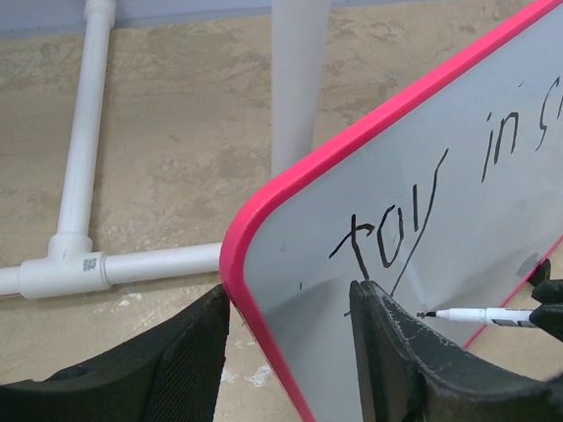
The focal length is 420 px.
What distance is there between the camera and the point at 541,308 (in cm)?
19.6

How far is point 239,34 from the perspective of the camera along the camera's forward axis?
55.9 cm

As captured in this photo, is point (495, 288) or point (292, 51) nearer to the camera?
point (292, 51)

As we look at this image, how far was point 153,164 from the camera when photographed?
45.7cm

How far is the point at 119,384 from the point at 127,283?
0.347m

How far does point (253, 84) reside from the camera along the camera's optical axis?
1.690ft

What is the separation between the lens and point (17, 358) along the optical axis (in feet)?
1.190

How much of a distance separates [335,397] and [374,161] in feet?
0.437

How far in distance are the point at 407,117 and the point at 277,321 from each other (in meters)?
0.083

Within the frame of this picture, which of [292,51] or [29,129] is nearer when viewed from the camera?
[292,51]

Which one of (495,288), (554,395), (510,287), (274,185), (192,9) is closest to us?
(554,395)

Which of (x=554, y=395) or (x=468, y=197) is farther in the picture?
(x=468, y=197)

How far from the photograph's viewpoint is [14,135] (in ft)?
1.552

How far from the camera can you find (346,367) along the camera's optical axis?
203mm

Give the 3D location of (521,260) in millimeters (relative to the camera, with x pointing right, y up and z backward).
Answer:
(196, -40, -325)

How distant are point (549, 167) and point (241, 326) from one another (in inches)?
10.78

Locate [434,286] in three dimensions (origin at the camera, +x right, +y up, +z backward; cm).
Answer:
(8.6, -4.2, -22.9)

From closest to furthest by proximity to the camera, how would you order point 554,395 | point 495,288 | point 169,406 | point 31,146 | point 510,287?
point 554,395 → point 169,406 → point 495,288 → point 510,287 → point 31,146

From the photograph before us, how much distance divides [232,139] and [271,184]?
0.362 metres

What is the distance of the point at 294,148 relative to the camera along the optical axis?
9.54 inches

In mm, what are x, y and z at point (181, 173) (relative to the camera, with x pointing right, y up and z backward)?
(-103, 39, -452)

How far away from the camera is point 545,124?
225 millimetres
